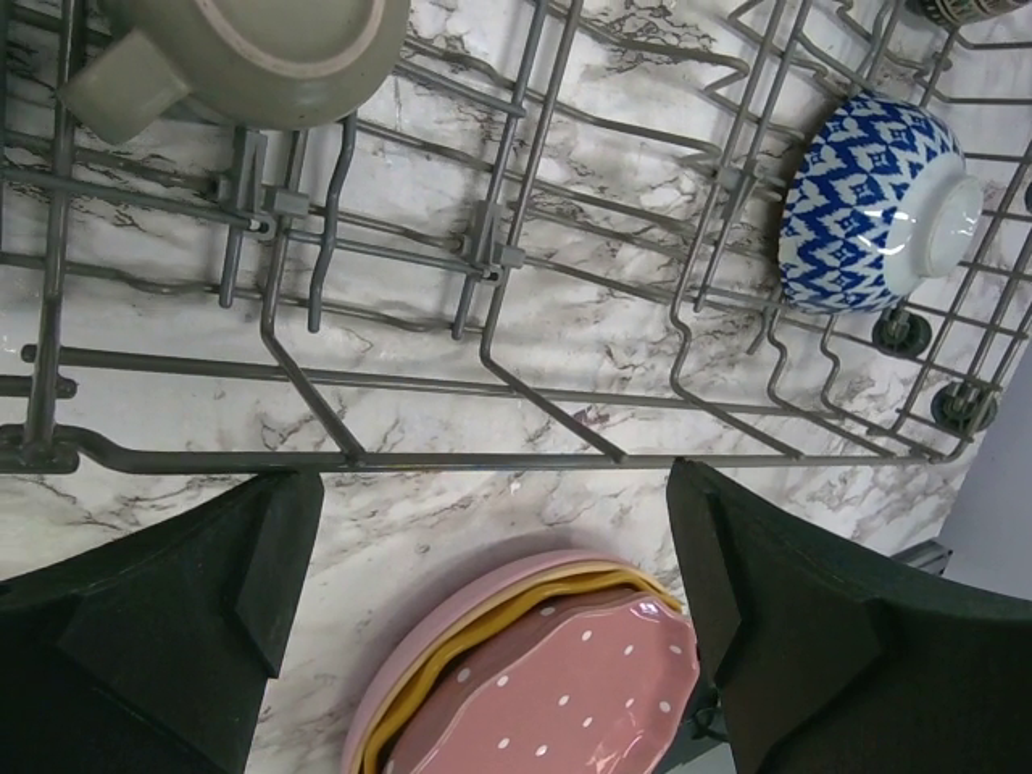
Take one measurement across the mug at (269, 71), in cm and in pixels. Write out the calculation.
Real size: about 6.3 cm
Opposite edges: (81, 71), (389, 71)
Size in pixels = 389 - 81 = 308 px
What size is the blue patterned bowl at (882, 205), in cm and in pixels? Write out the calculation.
Real size: about 10.0 cm
Opposite edges: (851, 310), (914, 107)
Size in pixels = sqrt((914 - 851)^2 + (310 - 107)^2) = 213 px
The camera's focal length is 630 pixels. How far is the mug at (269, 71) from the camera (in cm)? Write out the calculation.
Distance = focal length * real size / size in pixels = 630 * 6.3 / 308 = 12.9 cm
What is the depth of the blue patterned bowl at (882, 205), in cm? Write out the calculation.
Distance = focal length * real size / size in pixels = 630 * 10.0 / 213 = 29.6 cm
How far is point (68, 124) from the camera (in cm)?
16.0
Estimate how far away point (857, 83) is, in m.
0.325
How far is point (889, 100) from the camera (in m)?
0.300
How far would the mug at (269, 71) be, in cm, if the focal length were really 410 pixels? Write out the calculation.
Distance = focal length * real size / size in pixels = 410 * 6.3 / 308 = 8.4 cm
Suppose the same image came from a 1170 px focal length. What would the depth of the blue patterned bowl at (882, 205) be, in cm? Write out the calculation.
Distance = focal length * real size / size in pixels = 1170 * 10.0 / 213 = 54.9 cm
